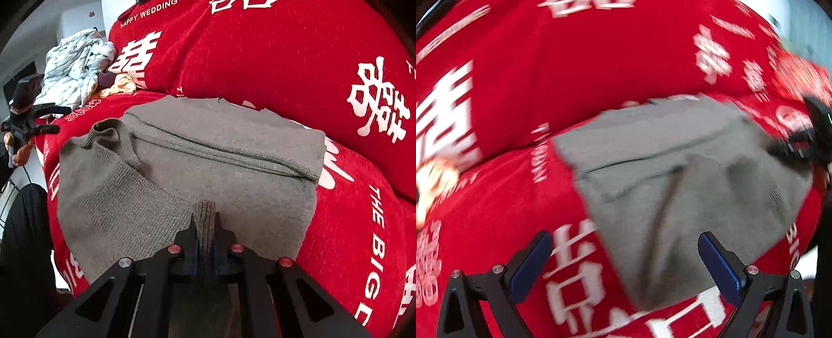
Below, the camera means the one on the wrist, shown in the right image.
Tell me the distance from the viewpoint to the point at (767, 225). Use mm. roughly 147 mm
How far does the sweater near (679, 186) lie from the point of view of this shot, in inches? roughly 8.0 in
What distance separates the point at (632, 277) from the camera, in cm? roughly 13.8 cm
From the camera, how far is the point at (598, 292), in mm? roughly 134 mm
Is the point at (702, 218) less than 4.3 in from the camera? nope
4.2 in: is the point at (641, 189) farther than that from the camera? yep
